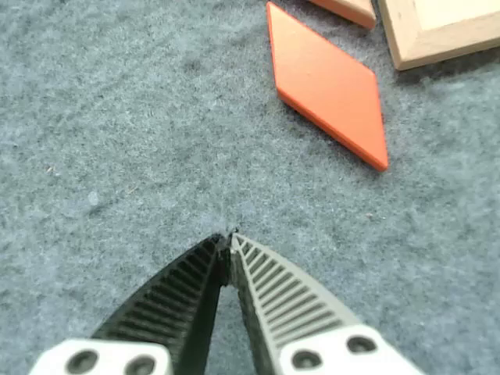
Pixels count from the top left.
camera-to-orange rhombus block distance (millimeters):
125
